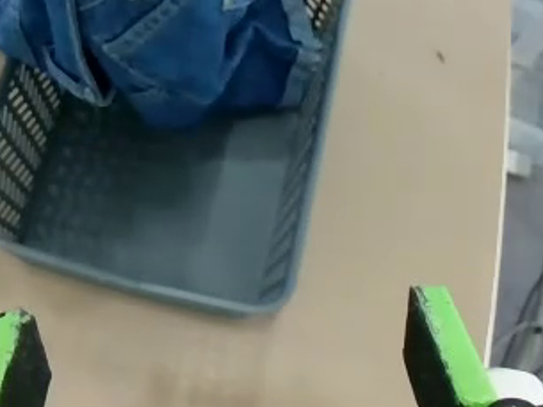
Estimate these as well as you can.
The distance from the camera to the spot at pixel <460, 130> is 578 mm.
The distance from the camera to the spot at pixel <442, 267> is 538 mm.
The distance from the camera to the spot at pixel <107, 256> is 503 mm.
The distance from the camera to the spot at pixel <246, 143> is 544 mm.
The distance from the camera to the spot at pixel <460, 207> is 556 mm.
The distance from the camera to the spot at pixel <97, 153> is 526 mm.
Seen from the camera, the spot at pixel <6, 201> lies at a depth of 459 mm.
